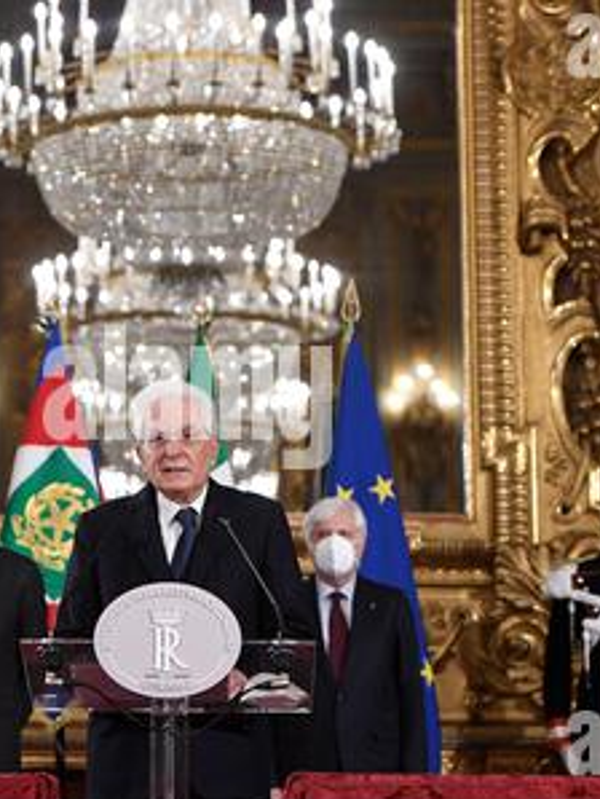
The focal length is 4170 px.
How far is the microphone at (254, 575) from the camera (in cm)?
830.1
